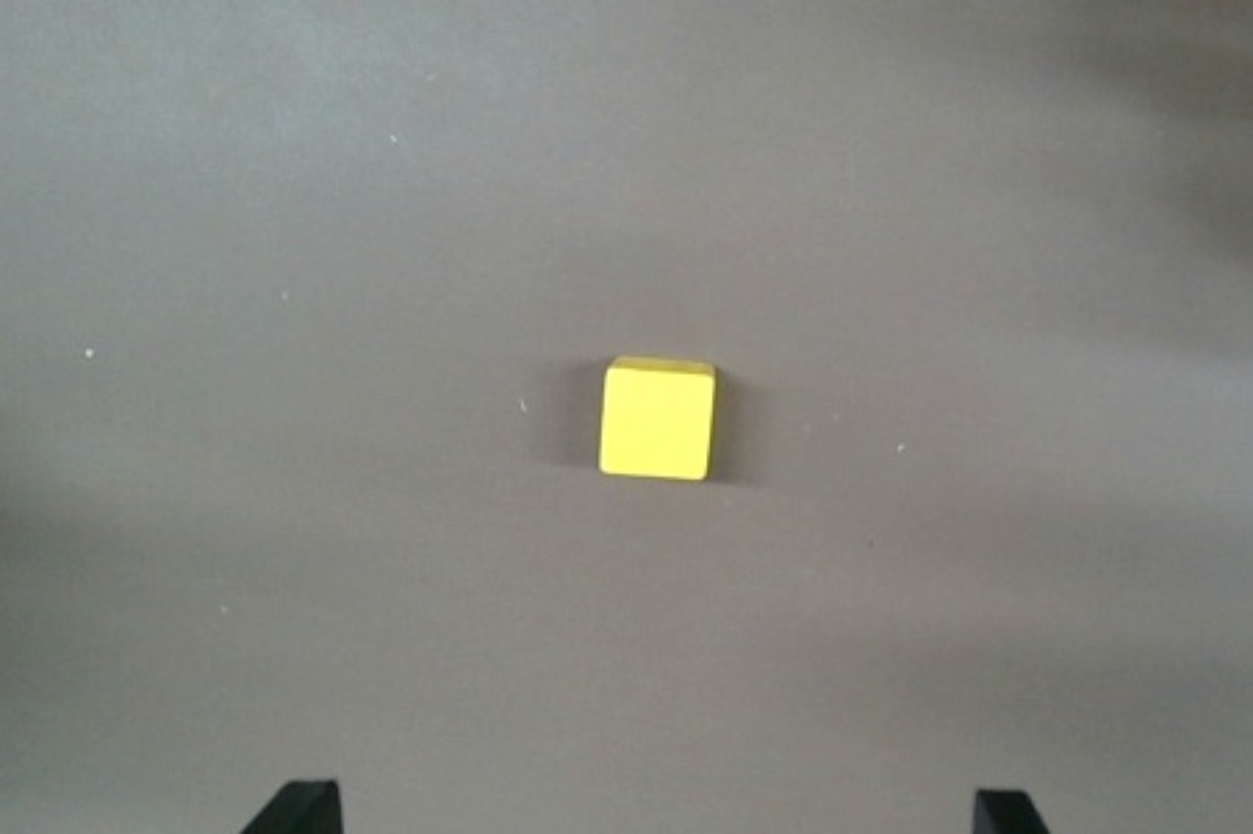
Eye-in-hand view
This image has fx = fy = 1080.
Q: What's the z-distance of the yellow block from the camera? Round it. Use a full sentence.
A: Along the camera's viewing axis, the yellow block is 49 cm out.
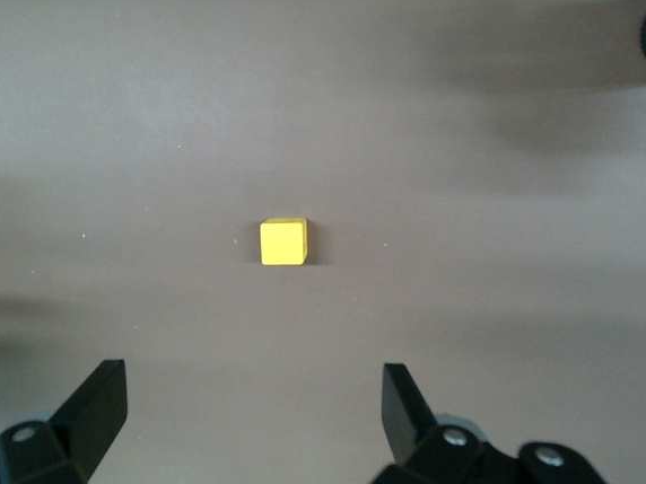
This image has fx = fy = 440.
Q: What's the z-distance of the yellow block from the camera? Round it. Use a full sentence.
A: Along the camera's viewing axis, the yellow block is 51 cm out.
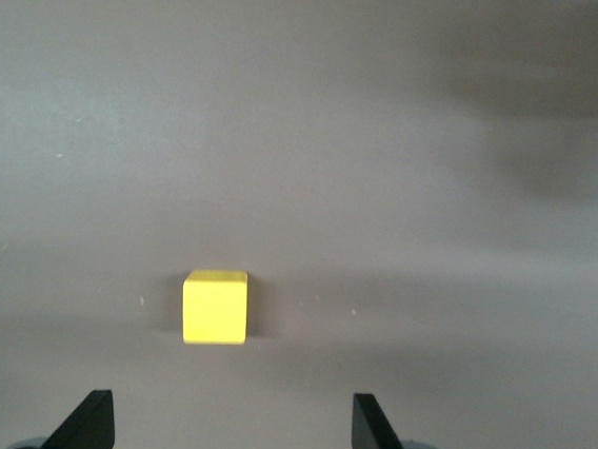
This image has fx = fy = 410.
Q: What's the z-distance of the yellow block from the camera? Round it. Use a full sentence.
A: Along the camera's viewing axis, the yellow block is 32 cm out.
